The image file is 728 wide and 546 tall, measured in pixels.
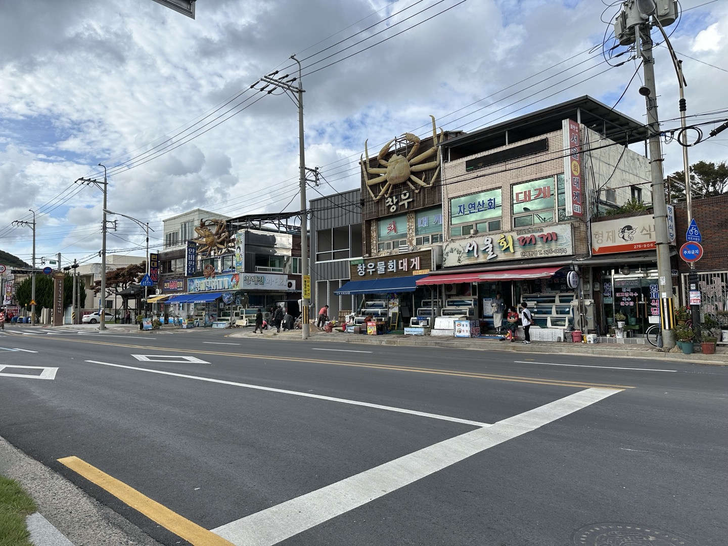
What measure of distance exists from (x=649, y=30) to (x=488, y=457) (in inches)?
655

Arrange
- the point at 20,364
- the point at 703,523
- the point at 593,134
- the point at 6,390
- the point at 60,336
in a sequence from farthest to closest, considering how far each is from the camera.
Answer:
1. the point at 60,336
2. the point at 593,134
3. the point at 20,364
4. the point at 6,390
5. the point at 703,523

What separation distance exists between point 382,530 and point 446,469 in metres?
1.30

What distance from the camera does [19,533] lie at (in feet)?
11.1

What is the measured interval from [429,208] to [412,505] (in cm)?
2283

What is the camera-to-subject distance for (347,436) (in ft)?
19.1

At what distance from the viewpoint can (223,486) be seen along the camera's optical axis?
174 inches

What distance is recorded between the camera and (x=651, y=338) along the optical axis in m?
16.6

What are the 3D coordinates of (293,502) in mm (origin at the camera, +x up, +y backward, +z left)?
(-1873, -4023, 575)

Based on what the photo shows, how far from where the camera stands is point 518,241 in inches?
842

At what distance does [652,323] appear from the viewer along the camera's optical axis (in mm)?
17938

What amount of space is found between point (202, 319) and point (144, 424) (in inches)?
1504

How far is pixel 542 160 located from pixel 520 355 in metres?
9.34

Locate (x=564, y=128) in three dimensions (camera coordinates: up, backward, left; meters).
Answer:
(5.88, -20.11, -8.17)

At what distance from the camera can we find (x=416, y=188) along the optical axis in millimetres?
26188

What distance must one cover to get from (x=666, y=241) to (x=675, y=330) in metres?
2.74

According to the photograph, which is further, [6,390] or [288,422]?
[6,390]

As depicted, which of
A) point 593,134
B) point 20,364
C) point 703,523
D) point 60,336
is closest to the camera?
point 703,523

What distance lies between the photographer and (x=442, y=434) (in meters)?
5.82

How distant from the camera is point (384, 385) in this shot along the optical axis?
9.16 metres

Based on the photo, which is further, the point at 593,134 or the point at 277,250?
the point at 277,250

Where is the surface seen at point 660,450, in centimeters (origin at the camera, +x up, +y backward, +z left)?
(-185, -513, -308)
